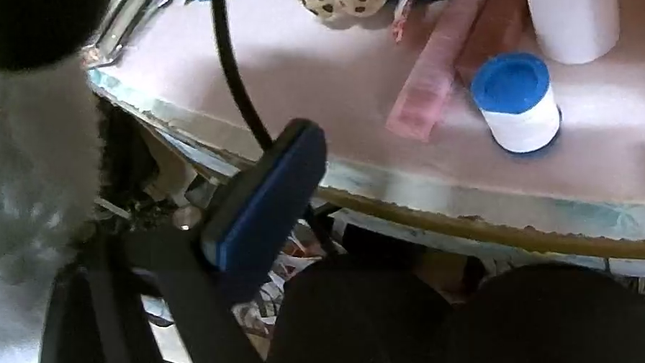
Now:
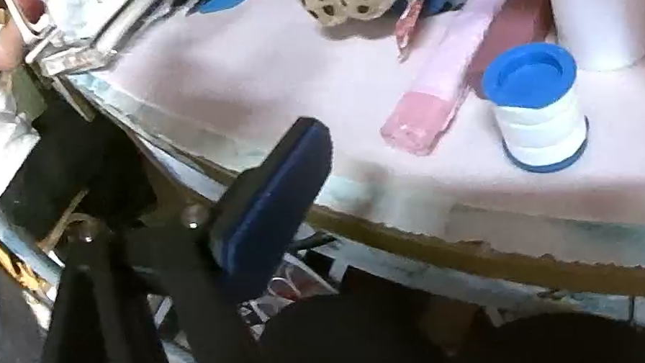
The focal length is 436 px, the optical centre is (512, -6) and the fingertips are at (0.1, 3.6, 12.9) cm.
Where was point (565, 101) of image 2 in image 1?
[542, 105]
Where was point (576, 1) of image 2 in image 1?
[551, 9]
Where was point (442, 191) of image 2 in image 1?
[439, 173]
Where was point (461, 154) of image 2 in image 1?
[454, 141]
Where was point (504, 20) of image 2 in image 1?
[487, 19]
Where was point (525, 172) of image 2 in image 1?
[510, 157]
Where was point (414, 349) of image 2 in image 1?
[416, 306]
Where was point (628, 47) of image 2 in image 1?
[597, 44]
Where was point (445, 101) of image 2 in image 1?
[439, 95]
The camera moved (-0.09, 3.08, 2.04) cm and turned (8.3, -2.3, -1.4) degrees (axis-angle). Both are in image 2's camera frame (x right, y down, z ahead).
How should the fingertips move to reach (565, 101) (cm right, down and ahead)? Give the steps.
Match in image 1: (542, 105)
Lens distortion: small
With the camera's turn undone = (542, 105) rotated by (-8.3, 2.3, 1.4) degrees = (558, 177)
Disparity in y = 177 - 101 = 76 px
Pixels from centre = 177 - (-6) = 183 px
Depth = (focal length · move down - pixels from centre · move ahead) / disparity = (436 · 3.08 - 183 · 2.04) / 76 = (1342.88 - 373.32) / 76 = 969.56 / 76 = 12.8 cm
Right of the camera = (x - centre x) · depth / focal length = (565 - 512) · 12.8 / 436 = 1.6 cm
Down from the camera = (y - centre y) · depth / focal length = (101 - (-6)) · 12.8 / 436 = 3.1 cm
From the fingertips = (right, down, depth) - fingertips = (1.6, 3.1, 12.8) - (0.1, 3.6, 12.9) = (1.5, -0.5, -0.1) cm
If I closed now, would that point be between the fingertips? yes
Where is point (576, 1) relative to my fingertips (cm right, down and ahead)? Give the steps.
Match in image 1: (551, 9)
Lens distortion: small
With the camera's turn undone = (551, 9) rotated by (-8.3, 2.3, 1.4) degrees = (568, 74)
Disparity in y = 74 - 1 = 73 px
Pixels from centre = 74 - (-6) = 80 px
Depth = (focal length · move down - pixels from centre · move ahead) / disparity = (436 · 3.08 - 80 · 2.04) / 73 = (1342.88 - 163.2) / 73 = 1179.68 / 73 = 16.2 cm
Right of the camera = (x - centre x) · depth / focal length = (576 - 512) · 16.2 / 436 = 2.4 cm
Down from the camera = (y - centre y) · depth / focal length = (1 - (-6)) · 16.2 / 436 = 0.3 cm
From the fingertips = (right, down, depth) - fingertips = (2.4, 0.3, 16.2) - (0.1, 3.6, 12.9) = (2.3, -3.3, 3.3) cm
If I closed now, would that point be between the fingertips? no
